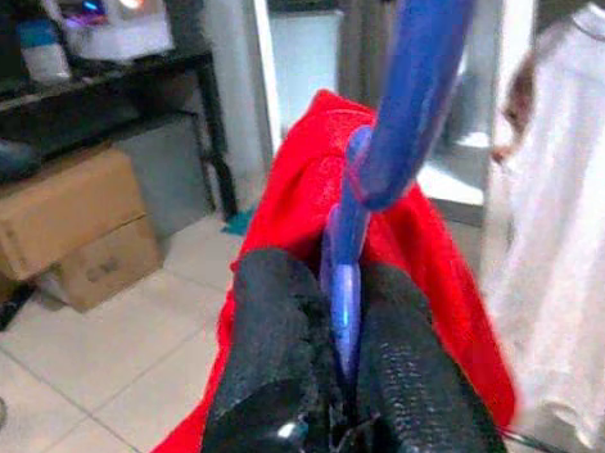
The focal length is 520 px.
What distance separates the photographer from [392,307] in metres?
0.074

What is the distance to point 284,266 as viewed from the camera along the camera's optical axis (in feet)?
0.266

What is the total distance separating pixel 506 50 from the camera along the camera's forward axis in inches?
42.54

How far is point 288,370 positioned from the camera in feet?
0.199

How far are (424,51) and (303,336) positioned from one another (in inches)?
1.43

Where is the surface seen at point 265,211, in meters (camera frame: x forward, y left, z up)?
(0.115, 0.008, 0.003)

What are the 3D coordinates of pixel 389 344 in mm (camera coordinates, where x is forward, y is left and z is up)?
(66, -11, -15)

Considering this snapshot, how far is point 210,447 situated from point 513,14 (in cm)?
116.8

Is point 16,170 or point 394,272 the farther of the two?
point 16,170

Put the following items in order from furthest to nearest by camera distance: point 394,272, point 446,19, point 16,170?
1. point 16,170
2. point 394,272
3. point 446,19

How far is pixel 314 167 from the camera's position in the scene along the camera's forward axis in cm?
11.0

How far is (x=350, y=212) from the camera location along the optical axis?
6.9cm

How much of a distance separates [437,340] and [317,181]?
0.045m

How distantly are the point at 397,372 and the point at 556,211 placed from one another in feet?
2.386

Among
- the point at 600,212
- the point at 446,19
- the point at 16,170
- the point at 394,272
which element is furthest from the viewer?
the point at 600,212

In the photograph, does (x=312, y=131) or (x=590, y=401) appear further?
(x=590, y=401)

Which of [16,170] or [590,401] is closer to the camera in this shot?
[16,170]

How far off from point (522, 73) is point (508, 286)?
1.104 ft

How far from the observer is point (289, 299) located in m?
0.072

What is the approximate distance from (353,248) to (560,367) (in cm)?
79.6

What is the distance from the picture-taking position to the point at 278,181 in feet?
0.376

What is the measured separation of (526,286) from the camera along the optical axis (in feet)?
2.626

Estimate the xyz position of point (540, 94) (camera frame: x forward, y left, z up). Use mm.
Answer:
(734, -332, 185)
